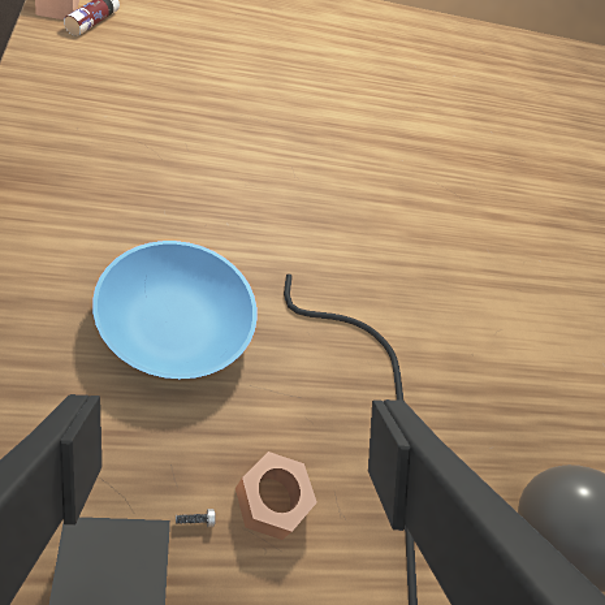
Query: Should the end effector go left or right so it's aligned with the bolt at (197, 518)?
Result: It's left for the bolt at (197, 518).
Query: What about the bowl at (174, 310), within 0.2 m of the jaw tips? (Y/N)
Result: N.
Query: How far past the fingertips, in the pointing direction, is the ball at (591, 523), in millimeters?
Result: 142 mm along the approach axis.
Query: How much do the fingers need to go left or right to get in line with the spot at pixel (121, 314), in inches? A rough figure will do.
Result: From here, 3 in left.
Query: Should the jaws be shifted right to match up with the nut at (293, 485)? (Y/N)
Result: Y.
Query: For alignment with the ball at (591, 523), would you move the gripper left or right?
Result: It's right for the ball at (591, 523).
